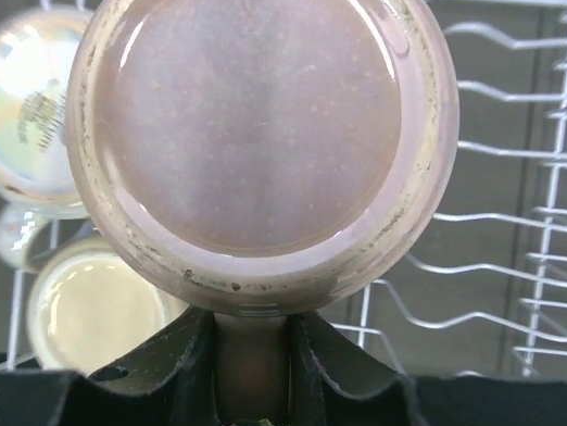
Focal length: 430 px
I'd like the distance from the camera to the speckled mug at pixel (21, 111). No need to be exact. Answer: I'd estimate 171 millimetres.
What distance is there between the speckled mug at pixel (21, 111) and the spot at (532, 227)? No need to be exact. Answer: 311 millimetres or so.
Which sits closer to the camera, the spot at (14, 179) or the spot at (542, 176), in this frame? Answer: The spot at (14, 179), by the look of it.
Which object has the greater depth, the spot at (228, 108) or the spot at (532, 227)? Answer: My answer is the spot at (532, 227).
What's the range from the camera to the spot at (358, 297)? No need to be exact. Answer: Its depth is about 300 millimetres.
